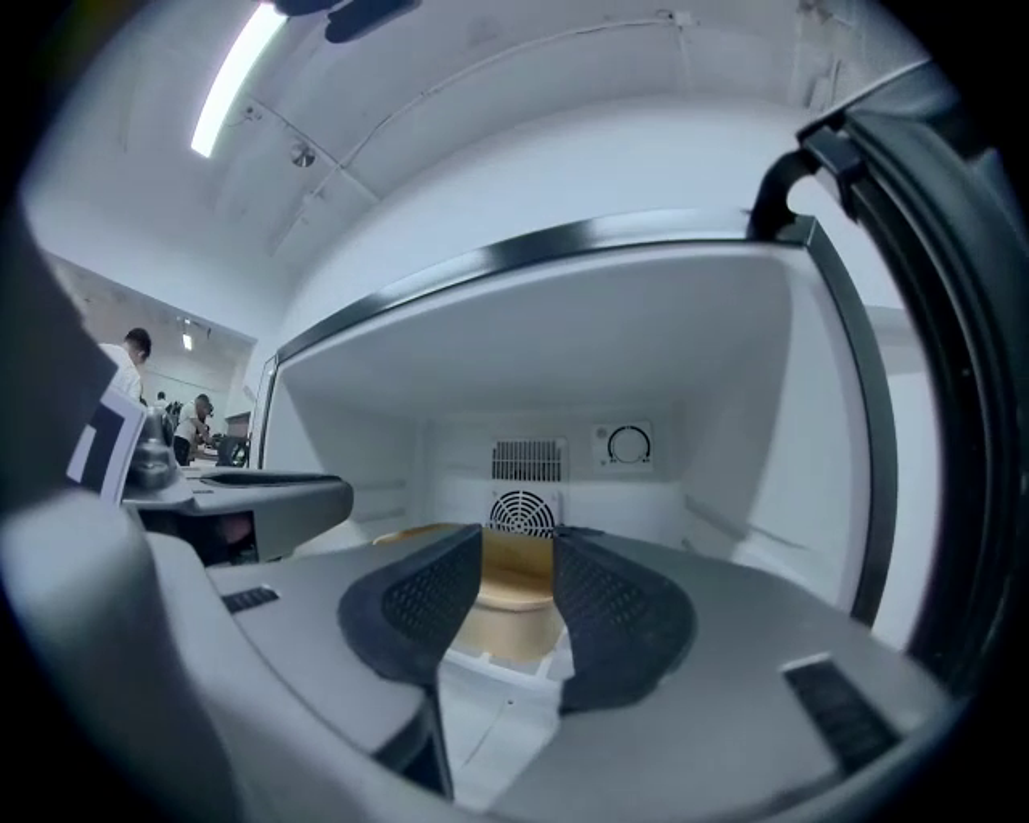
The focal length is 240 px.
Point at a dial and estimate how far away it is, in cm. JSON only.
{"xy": [629, 447], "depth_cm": 25.2}
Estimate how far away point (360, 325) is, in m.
0.129
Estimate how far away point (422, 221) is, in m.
1.086
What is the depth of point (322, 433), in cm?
22.5
